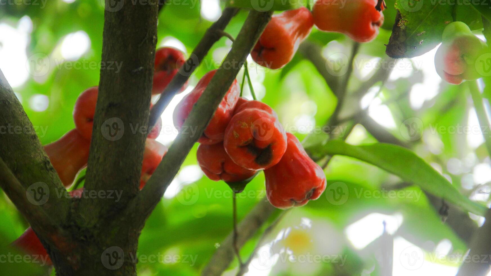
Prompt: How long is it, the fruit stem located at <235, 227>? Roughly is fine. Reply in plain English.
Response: The longest measurement of the fruit stem located at <235, 227> is around 71 millimetres.

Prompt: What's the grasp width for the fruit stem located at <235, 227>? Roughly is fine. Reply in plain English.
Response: Width-wise, the fruit stem located at <235, 227> comes in at 3 millimetres.

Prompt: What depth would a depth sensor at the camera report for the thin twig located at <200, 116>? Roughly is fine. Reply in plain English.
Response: Measured from the camera, the thin twig located at <200, 116> is 485 millimetres away.

